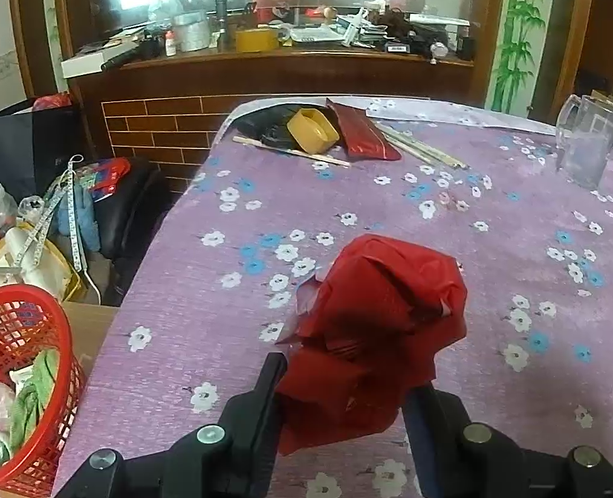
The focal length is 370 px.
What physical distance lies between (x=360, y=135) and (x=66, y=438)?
1.702 ft

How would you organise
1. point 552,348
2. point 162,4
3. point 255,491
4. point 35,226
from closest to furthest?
point 255,491
point 552,348
point 35,226
point 162,4

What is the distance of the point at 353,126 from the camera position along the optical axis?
54.9 centimetres

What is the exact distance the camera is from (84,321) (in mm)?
476

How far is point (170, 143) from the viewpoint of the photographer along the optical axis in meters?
1.018

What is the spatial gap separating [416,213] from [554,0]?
92.4 cm

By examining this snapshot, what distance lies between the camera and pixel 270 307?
1.044 feet

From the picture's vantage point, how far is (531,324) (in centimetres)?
29.1

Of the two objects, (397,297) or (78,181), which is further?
(78,181)

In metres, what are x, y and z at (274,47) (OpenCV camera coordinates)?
(-0.088, -0.493, 0.816)

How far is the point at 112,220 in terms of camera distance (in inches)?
34.33

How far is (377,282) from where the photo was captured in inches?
3.52

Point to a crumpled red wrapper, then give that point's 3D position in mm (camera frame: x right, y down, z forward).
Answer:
(378,341), at (18, 24, 92)

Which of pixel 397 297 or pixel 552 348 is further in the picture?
pixel 552 348

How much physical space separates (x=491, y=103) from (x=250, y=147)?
0.825m

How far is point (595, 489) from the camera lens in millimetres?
44

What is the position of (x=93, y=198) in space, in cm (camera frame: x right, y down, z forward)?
(-58.0, -14.1, 88.5)

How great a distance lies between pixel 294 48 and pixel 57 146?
77.6cm
